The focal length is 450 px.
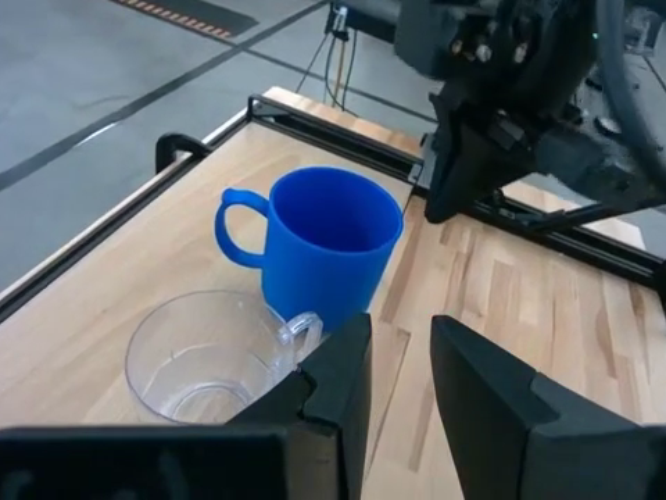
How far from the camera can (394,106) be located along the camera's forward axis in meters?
2.731

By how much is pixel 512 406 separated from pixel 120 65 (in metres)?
2.832

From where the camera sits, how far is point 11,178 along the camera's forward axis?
5.675 ft

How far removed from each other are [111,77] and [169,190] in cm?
235.2

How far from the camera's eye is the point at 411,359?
50.3cm

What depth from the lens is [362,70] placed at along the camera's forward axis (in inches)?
118.32

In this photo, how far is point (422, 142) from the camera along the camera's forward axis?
841mm

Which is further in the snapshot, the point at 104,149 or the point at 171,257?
the point at 104,149

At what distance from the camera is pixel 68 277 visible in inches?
12.50

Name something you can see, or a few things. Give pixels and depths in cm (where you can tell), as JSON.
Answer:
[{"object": "shelf", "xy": [81, 327], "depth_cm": 29.2}, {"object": "small clear glass cup", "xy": [206, 357]}, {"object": "bright blue mug", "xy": [326, 260]}]

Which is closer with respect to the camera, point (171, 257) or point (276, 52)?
point (171, 257)

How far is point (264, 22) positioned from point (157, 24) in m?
0.748

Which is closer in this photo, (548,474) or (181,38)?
(548,474)

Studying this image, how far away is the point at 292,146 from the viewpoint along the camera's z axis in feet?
1.613

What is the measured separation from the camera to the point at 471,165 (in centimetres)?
26.3

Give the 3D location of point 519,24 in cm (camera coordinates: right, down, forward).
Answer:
(8.7, -10.5, 20.3)

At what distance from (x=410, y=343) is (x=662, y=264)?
0.472m

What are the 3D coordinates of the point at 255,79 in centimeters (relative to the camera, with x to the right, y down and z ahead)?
(-44.1, -98.2, 263.7)
